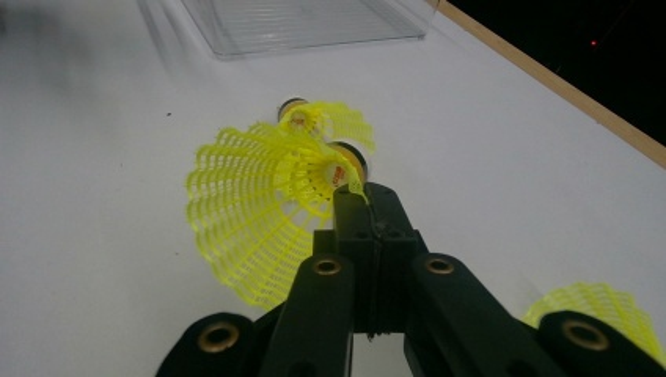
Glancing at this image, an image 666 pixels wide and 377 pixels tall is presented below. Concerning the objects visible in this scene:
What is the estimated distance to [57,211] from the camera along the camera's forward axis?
0.176 meters

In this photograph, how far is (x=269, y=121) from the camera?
255 millimetres

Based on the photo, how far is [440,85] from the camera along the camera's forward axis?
34.0cm

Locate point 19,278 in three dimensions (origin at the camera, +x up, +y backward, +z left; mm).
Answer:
(-41, -152, 140)

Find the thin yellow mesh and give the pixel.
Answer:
(252, 212)

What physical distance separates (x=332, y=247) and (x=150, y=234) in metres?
0.132

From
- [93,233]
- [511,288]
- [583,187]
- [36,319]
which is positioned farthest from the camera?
[583,187]

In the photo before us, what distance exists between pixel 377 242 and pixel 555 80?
487mm

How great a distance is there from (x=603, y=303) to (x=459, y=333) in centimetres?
20.8

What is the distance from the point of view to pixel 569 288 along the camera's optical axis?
0.202 meters

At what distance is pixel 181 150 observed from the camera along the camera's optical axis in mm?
221

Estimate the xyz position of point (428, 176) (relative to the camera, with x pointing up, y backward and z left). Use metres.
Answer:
(0.008, -0.247, -0.069)

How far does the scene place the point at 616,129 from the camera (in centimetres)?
38.2

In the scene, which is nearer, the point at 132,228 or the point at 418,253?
the point at 418,253

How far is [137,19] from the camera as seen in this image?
316 mm

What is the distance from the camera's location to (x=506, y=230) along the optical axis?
22.7cm

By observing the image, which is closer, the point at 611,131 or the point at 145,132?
the point at 145,132

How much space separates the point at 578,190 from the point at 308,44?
0.901 feet
